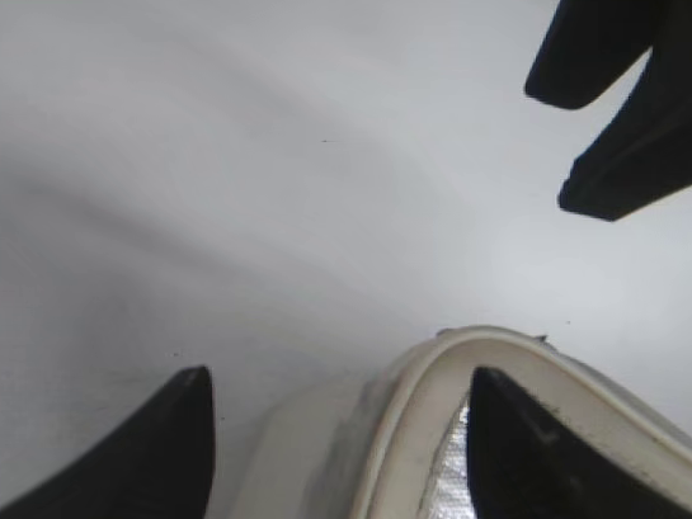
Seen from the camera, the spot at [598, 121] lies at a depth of 15.1 inches.
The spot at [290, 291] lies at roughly 11.9 inches from the camera.
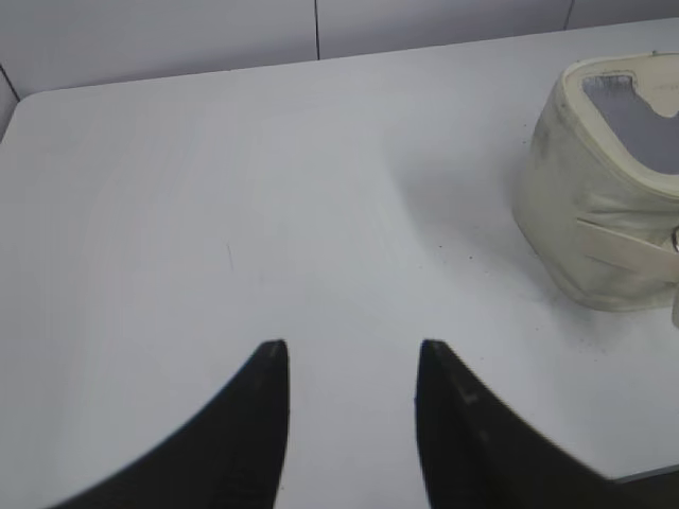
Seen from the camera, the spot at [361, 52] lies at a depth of 29.6 inches.
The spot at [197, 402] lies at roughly 14.7 inches from the camera.
